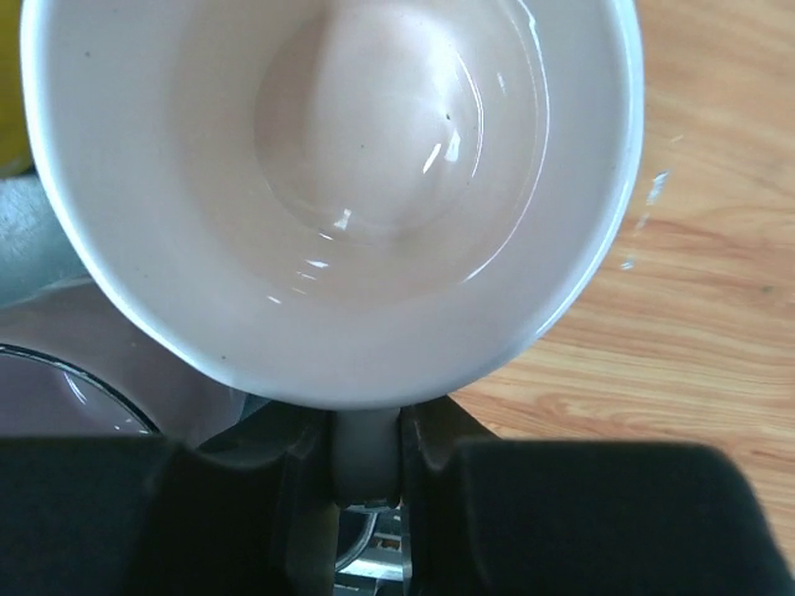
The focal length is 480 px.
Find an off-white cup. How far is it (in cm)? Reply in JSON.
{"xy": [345, 201], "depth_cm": 15.1}
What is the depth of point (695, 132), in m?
0.18
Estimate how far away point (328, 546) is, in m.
0.09
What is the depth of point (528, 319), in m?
0.09
